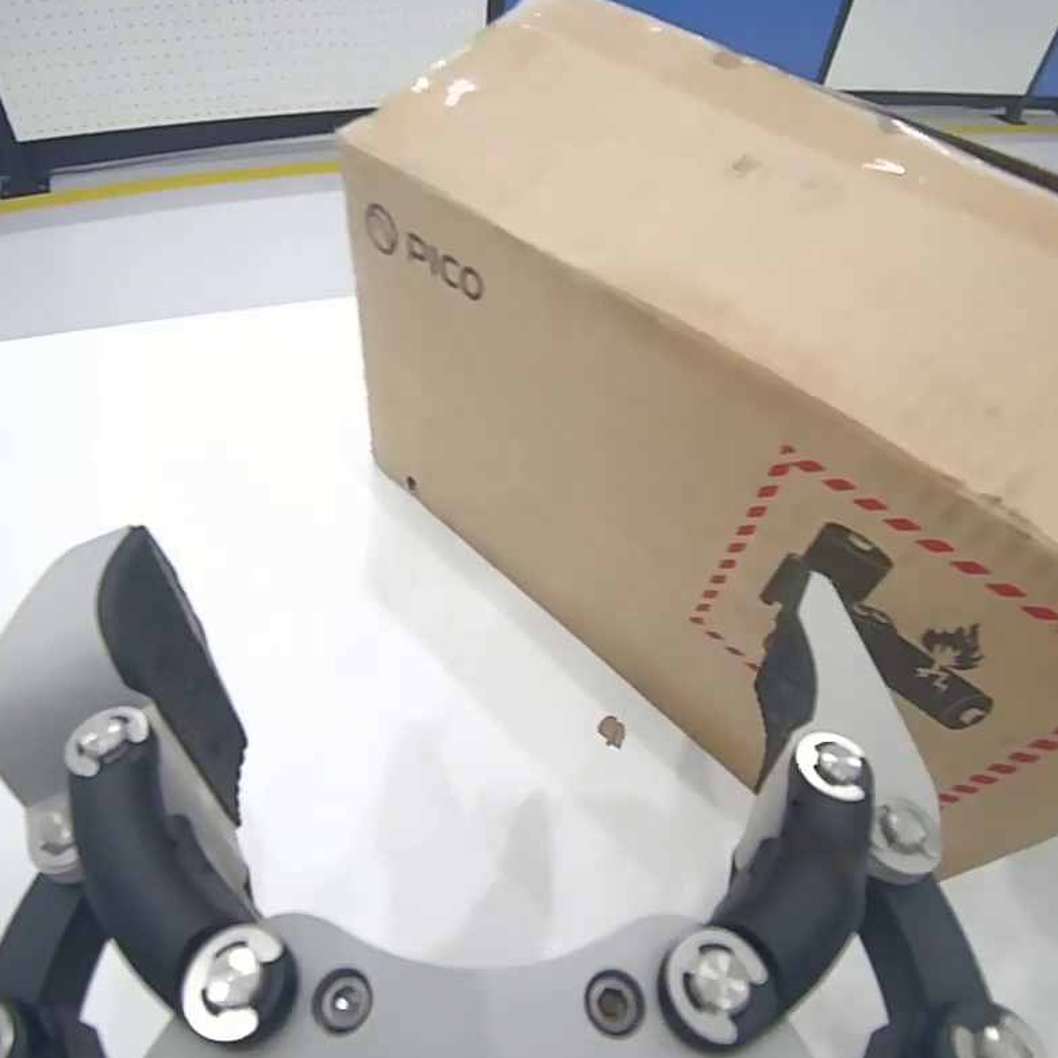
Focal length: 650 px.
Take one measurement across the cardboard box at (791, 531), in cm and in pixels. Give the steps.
True span ≈ 22.5 cm
Endpoints: (707, 749), (943, 139)
Span in pixels = sqrt((943 - 707)^2 + (749 - 139)^2) = 654 px
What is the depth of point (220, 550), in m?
0.318
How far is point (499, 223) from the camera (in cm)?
19.2
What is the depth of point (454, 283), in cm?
22.0
